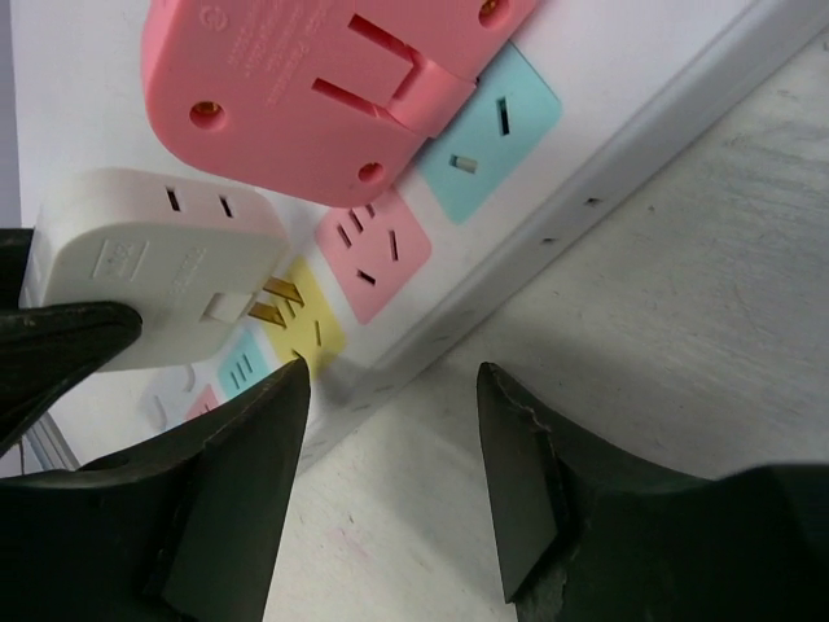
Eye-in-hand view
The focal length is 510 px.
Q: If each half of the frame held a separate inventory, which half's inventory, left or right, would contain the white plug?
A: Left.
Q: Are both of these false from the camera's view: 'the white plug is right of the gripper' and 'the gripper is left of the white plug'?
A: Yes.
